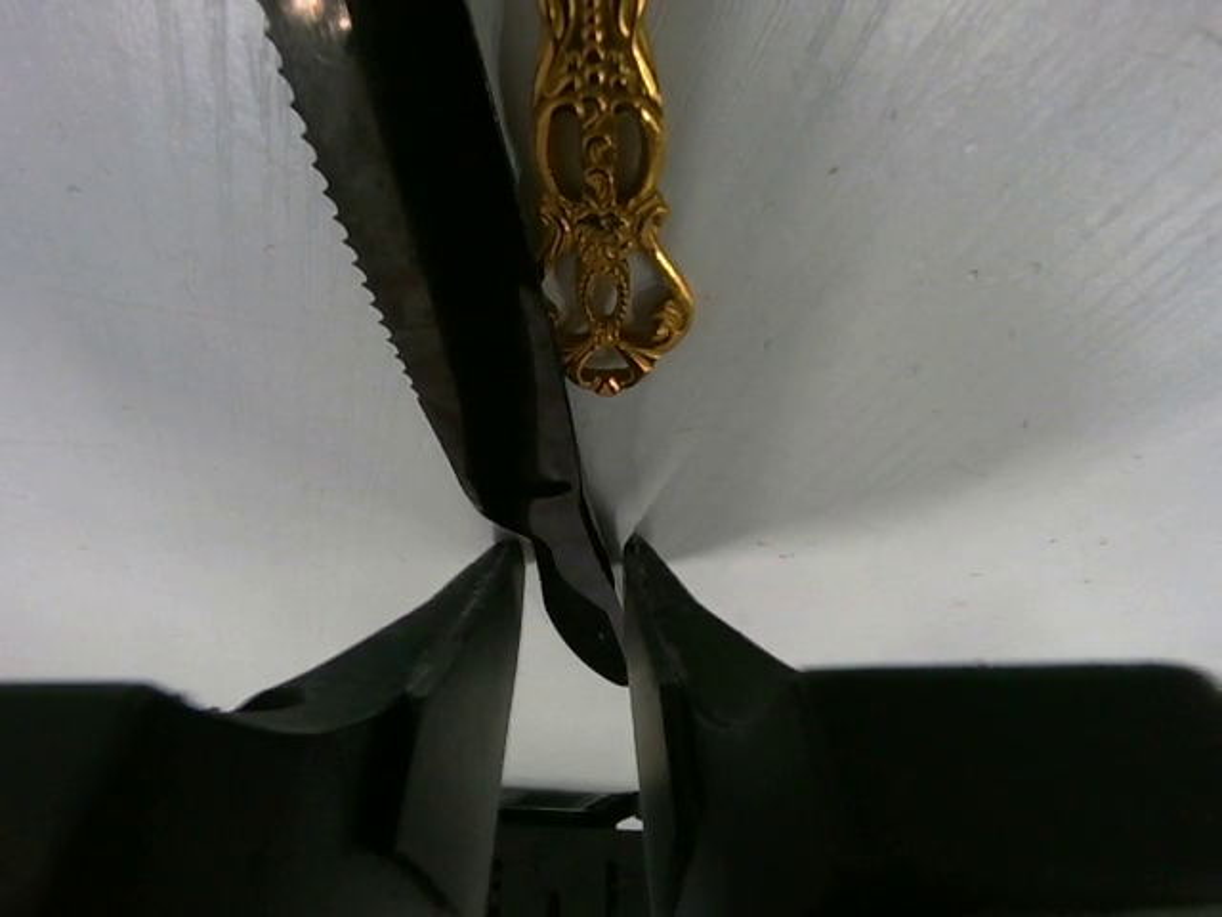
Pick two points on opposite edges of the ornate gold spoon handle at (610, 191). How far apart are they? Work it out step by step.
True size ≈ 1.3 cm
Endpoints: (535, 203), (660, 184)
Size in pixels = √((660 - 535)² + (203 - 184)²) = 126 px
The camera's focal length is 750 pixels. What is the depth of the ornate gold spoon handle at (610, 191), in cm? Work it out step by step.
Distance = focal length · true size / size in pixels = 750 · 1.3 / 126 = 7.7 cm
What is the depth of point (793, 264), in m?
0.082
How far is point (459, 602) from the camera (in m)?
0.107
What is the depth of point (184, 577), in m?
0.160
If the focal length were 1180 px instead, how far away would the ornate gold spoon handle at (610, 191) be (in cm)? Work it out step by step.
Distance = focal length · true size / size in pixels = 1180 · 1.3 / 126 = 12.2 cm
